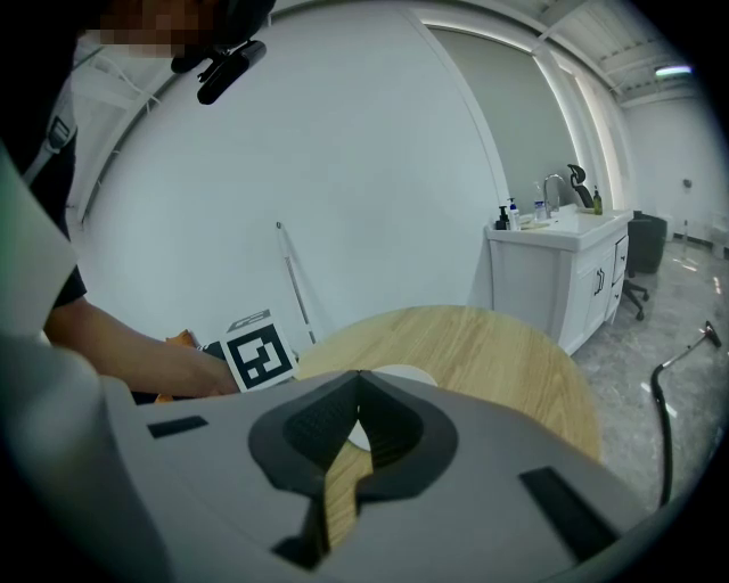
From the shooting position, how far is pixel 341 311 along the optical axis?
89.5 centimetres

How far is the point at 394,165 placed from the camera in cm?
68.7

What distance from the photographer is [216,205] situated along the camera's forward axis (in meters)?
0.727

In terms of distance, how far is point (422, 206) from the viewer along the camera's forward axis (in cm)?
74.0

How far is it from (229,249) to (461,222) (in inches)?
48.29

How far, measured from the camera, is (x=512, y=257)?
76.3cm

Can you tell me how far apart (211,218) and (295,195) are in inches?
21.02

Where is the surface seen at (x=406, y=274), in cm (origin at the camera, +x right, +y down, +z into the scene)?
(21.1, -7.5, 83.8)

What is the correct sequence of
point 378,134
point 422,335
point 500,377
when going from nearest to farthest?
point 500,377
point 422,335
point 378,134

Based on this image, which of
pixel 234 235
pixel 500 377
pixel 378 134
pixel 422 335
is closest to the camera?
pixel 500 377

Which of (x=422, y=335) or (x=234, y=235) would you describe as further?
(x=234, y=235)

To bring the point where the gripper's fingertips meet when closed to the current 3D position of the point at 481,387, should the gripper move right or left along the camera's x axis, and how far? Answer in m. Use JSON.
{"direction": "right", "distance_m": 0.195}

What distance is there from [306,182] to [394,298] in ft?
2.333

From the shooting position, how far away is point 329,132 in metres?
0.640

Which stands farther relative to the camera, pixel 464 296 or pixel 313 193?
pixel 464 296

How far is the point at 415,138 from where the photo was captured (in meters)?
0.641

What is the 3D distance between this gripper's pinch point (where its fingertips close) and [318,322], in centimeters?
85.4

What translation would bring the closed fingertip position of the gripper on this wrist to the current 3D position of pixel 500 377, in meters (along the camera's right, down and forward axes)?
(0.233, 0.091, 0.116)

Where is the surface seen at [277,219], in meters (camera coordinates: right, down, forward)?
(-0.420, -0.347, 0.762)

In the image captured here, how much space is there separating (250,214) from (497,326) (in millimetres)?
1085

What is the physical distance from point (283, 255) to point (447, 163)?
0.923 meters

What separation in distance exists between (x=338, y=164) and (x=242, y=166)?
52.0 cm

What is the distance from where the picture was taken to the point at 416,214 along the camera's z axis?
2.467 feet

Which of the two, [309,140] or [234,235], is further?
[234,235]

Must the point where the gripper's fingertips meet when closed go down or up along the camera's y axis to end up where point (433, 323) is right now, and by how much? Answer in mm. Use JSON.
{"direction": "down", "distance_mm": 39}

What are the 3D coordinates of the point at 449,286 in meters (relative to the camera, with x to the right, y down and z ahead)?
(0.450, -0.020, 0.849)

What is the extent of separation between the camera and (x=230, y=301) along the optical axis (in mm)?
890
